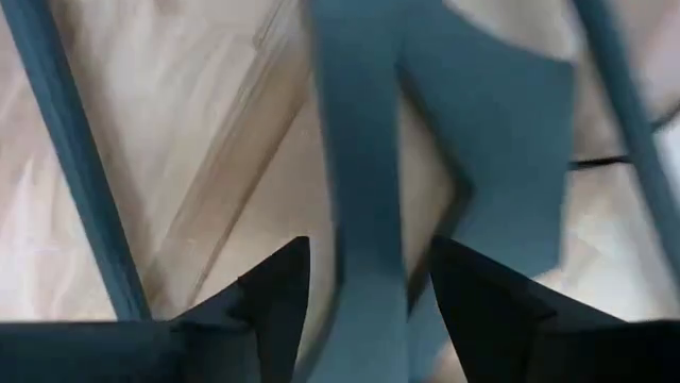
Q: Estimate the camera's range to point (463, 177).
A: Roughly 11.6cm from the viewpoint.
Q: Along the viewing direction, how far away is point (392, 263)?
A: The camera is 11.8cm from point (392, 263).
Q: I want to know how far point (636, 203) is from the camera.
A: The camera is 13.5cm from point (636, 203).
